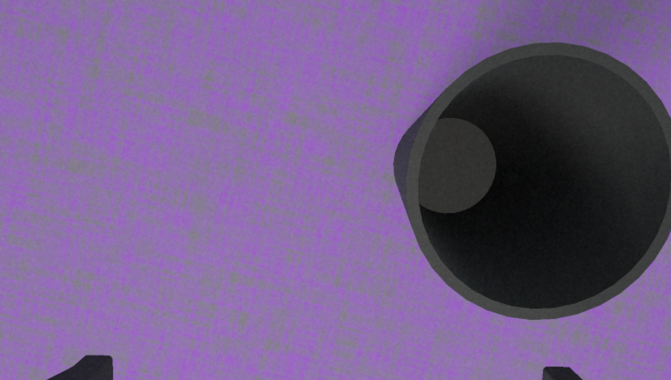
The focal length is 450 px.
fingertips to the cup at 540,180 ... 11.3 cm.
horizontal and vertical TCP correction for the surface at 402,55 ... Right by 3.2 cm, up by 9.4 cm.
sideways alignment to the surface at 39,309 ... Left by 13.8 cm.
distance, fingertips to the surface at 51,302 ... 17.0 cm.
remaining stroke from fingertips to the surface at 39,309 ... 10.5 cm.
